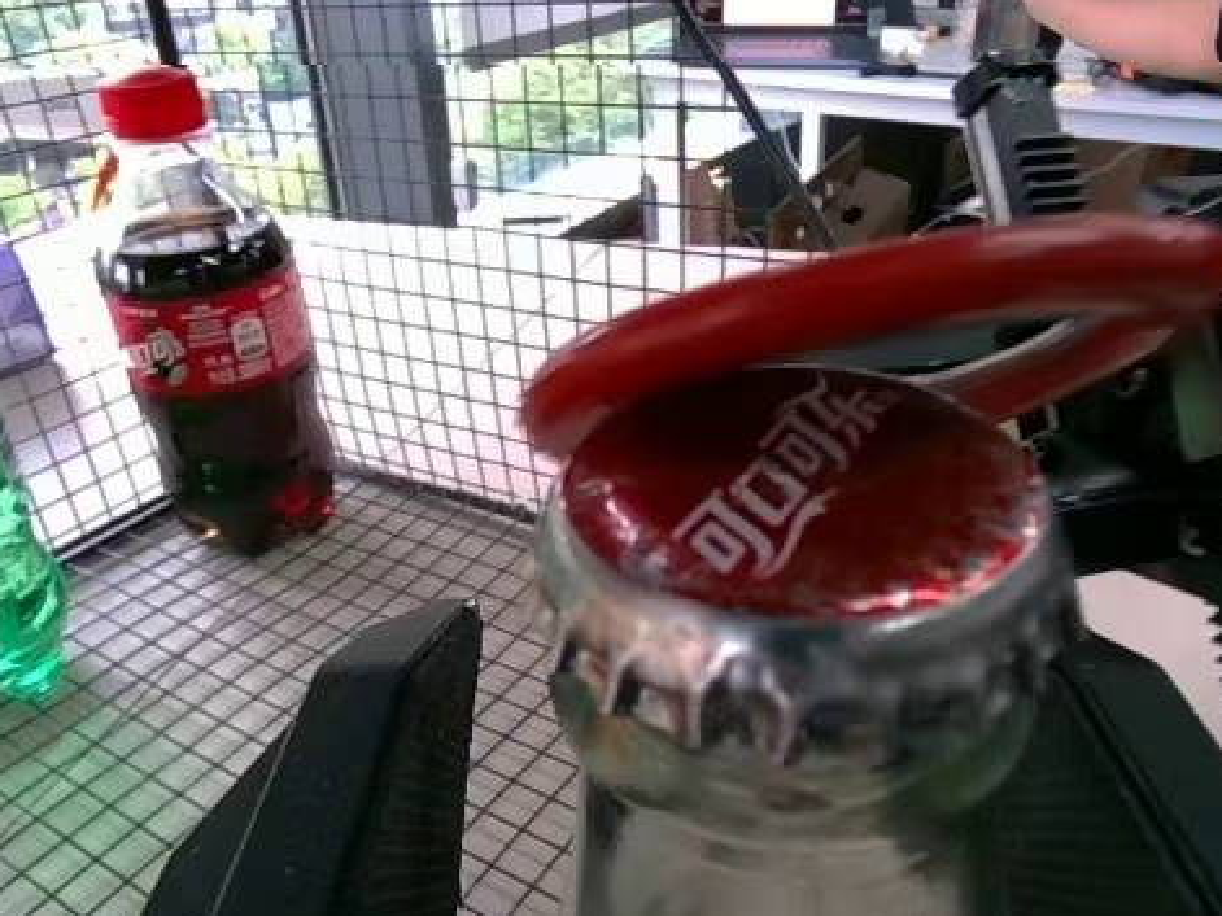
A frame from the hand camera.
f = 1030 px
Pushed sideways the long way to the frame's border, which border does the bottle at (198, 284) hit, right or left?
right
If the bottle at (198, 284) and the red cap at (146, 105) were each packed in a box cut exactly to size, which box would the bottle at (198, 284) go into, the smaller box or the bigger box?
the bigger box
Would cropping away the left half of this picture keep the red cap at (146, 105) in view?
no
A tally swapped the sizes of the two items. Which item, the red cap at (146, 105) or the bottle at (198, 284), did it record as the large one?
the red cap
